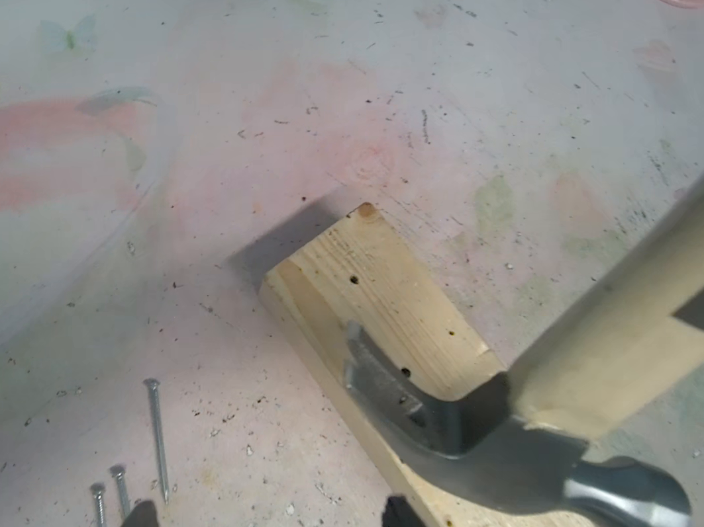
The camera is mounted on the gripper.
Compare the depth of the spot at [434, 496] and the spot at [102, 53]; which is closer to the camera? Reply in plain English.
Looking at the spot at [434, 496] and the spot at [102, 53], the camera sits closer to the spot at [434, 496].

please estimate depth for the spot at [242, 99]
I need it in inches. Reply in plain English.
As far as I can tell, the spot at [242, 99] is 12.2 in from the camera.

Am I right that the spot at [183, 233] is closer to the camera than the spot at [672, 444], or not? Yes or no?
yes

